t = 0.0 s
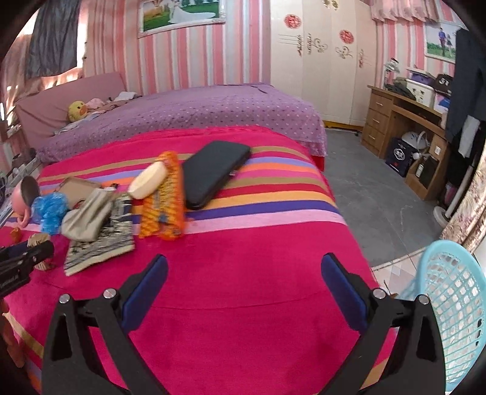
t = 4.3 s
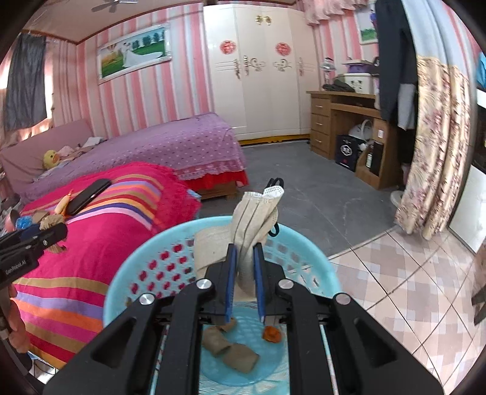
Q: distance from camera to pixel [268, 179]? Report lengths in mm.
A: 1545
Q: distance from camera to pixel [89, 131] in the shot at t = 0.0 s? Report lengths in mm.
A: 825
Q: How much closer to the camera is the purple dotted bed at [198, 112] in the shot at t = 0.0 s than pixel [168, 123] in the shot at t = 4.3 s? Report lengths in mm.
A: 1249
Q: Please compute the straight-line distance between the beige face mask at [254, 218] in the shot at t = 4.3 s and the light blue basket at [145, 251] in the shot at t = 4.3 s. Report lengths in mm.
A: 177
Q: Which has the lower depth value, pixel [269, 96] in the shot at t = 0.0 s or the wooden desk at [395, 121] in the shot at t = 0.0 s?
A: pixel [269, 96] in the shot at t = 0.0 s
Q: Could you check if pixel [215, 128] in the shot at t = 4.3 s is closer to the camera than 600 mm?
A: nope
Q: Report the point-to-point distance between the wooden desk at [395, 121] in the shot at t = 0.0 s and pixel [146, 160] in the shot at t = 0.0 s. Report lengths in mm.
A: 2091
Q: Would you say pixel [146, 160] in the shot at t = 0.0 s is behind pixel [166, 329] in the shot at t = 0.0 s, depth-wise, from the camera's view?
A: yep
